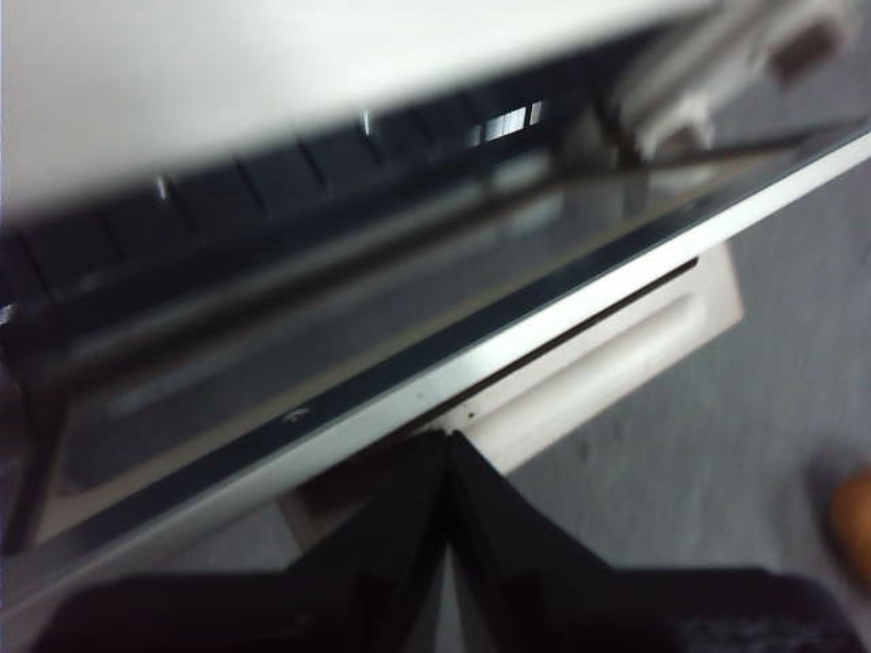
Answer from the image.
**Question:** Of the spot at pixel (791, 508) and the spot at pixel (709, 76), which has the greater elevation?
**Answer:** the spot at pixel (709, 76)

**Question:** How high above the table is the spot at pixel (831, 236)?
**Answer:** 0.0 in

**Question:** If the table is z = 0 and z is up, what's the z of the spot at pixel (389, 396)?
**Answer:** 7.9 in

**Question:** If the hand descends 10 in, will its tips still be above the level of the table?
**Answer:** no

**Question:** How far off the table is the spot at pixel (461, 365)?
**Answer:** 7.9 in

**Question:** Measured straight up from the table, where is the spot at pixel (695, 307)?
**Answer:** 6.9 in

